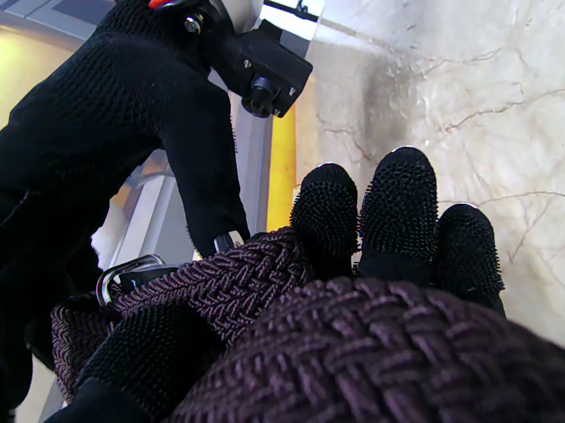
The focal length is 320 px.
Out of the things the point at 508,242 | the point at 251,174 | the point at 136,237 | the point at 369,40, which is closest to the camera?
the point at 508,242

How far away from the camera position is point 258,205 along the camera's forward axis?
24.44 inches

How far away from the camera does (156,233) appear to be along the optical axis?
0.51m

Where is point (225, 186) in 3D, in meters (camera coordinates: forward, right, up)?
(0.124, -0.021, 0.009)

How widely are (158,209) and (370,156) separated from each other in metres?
0.35

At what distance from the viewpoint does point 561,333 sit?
14.3cm

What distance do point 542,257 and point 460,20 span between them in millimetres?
210

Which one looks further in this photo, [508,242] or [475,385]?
[508,242]

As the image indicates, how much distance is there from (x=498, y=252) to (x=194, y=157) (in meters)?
0.18

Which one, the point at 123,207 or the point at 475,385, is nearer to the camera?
the point at 475,385

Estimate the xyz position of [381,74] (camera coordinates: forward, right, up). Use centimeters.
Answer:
(39.0, 12.0, 16.6)

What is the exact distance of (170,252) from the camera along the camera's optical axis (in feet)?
1.64

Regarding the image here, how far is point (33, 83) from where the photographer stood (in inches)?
23.12

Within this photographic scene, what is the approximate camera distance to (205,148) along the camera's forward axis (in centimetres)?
12.2

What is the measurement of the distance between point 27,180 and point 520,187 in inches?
9.24

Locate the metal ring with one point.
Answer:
[115, 271]

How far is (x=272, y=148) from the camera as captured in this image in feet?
2.39

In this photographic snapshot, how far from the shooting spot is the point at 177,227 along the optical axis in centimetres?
52.7
